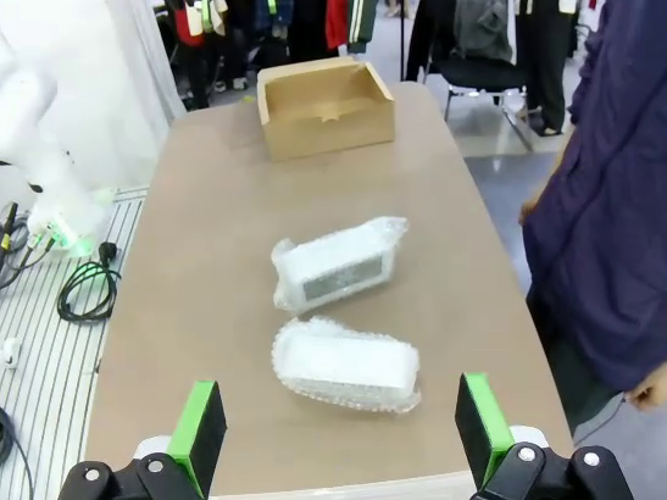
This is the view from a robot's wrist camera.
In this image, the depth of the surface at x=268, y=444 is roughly 0.47 meters.
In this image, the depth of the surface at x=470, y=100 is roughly 2.62 meters.
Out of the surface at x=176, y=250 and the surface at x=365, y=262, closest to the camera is the surface at x=365, y=262.
